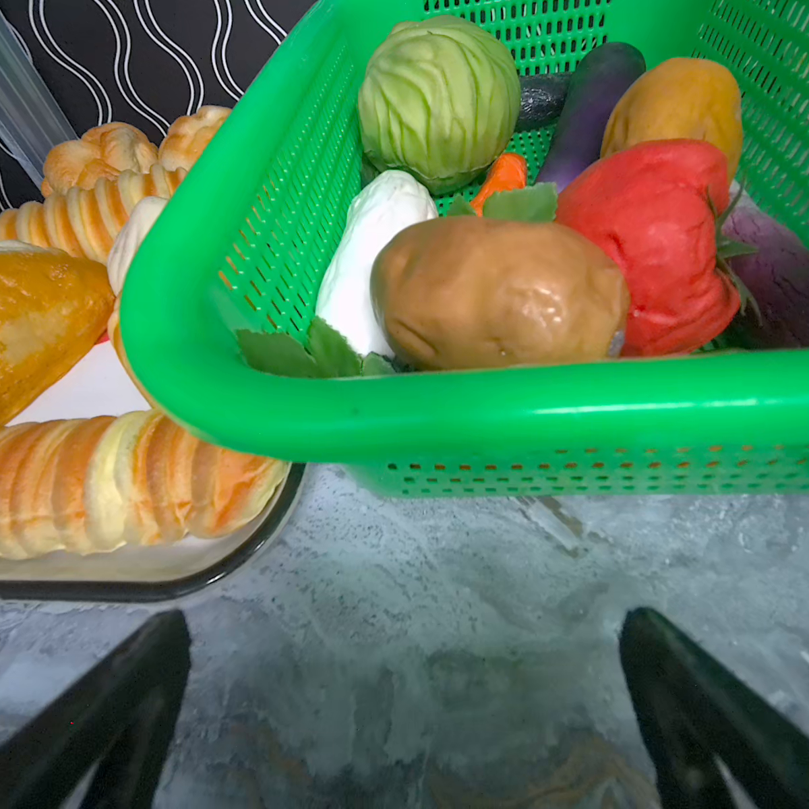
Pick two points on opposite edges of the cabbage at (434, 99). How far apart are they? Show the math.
Actual size: about 8.9 cm
Opposite edges: (366, 68), (511, 135)
Size in the image = sqrt((511 - 366)^2 + (135 - 68)^2) = 160 px
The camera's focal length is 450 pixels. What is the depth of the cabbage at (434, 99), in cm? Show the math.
Distance = focal length * actual size / size in the image = 450 * 8.9 / 160 = 25.0 cm
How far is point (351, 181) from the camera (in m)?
0.26
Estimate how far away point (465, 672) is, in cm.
13.8
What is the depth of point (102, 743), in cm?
6.5
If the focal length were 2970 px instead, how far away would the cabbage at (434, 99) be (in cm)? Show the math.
Distance = focal length * actual size / size in the image = 2970 * 8.9 / 160 = 165.2 cm
